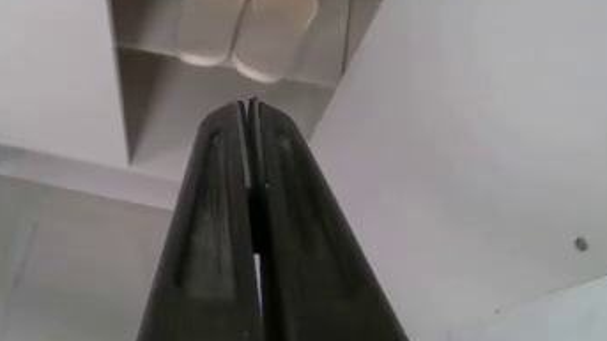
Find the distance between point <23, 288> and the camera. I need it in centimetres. 100.4
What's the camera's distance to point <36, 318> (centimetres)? 98.9
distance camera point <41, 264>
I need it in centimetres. 102.6
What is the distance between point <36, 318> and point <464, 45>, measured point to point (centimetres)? 88.7
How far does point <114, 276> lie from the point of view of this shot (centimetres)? 103.9
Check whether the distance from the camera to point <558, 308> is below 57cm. no
